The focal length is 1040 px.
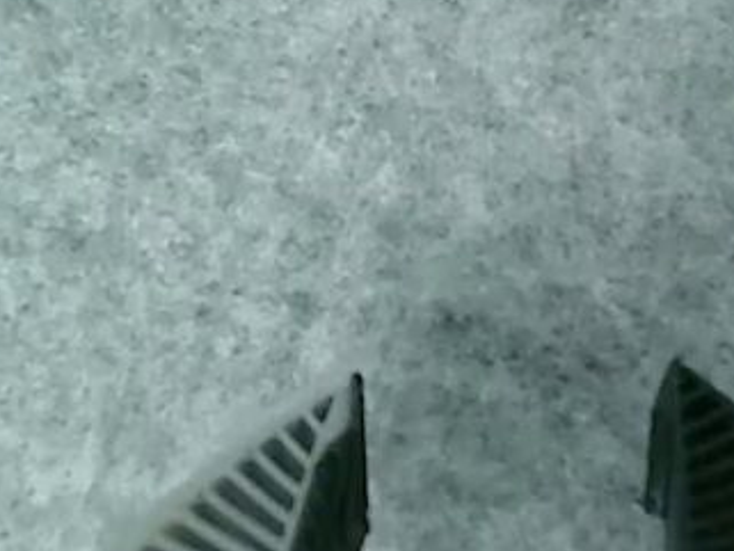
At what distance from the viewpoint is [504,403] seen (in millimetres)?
125

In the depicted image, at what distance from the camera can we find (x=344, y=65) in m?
0.123

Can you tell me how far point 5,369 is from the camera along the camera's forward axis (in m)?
0.126

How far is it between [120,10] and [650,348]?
75 mm

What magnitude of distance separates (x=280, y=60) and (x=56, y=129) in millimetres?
27

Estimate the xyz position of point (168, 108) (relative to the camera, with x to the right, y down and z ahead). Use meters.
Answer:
(-0.023, -0.020, 0.124)

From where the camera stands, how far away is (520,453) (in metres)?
0.125

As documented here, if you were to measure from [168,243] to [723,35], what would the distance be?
7.1cm

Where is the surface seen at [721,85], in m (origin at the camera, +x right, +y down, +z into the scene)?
(0.043, -0.023, 0.122)

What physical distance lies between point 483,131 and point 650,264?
2.6 centimetres

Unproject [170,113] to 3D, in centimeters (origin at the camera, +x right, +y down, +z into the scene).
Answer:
(-2.3, -1.9, 12.4)

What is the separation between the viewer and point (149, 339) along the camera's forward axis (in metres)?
0.125

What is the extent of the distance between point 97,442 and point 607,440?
0.197 feet

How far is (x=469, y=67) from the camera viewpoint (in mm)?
123

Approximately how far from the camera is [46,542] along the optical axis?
0.415ft

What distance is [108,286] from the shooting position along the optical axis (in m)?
0.125

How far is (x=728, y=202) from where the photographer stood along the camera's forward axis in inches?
4.85

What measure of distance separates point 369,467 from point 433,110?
4.3 centimetres
